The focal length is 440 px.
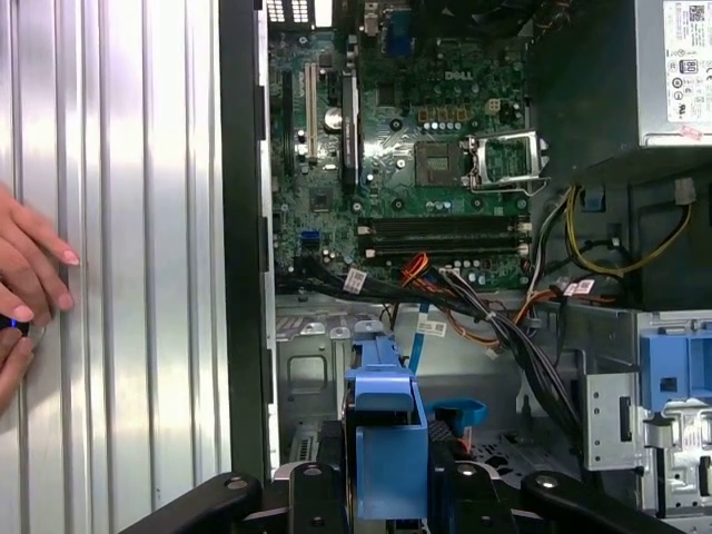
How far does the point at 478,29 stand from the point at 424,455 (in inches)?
13.80

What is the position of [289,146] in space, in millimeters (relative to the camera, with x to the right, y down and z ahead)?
(-57, -114, 400)

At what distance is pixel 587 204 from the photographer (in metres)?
0.429

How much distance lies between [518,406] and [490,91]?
288 mm

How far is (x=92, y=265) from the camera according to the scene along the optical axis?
0.413m

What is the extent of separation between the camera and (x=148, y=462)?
415 mm

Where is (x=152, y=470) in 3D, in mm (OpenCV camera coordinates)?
(-190, 188, 415)

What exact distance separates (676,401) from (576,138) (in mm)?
203

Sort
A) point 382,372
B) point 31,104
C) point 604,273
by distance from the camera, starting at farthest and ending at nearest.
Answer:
1. point 31,104
2. point 604,273
3. point 382,372

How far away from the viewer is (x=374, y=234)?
40.1cm

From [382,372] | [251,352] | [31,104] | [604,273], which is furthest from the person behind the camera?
[31,104]

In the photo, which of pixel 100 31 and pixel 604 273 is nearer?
pixel 604 273

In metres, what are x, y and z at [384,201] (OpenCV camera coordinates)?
(0.029, -0.065, 0.410)

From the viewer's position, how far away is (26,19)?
0.409 m

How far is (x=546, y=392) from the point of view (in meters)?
0.312

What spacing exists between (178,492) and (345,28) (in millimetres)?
458

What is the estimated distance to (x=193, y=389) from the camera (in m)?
0.417

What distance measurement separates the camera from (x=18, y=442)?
0.408 meters

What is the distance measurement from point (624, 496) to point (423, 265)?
8.15 inches

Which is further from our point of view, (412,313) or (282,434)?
(282,434)

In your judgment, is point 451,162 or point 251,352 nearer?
point 251,352

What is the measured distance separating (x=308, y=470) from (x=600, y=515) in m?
0.067

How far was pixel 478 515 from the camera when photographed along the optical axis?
0.091 m
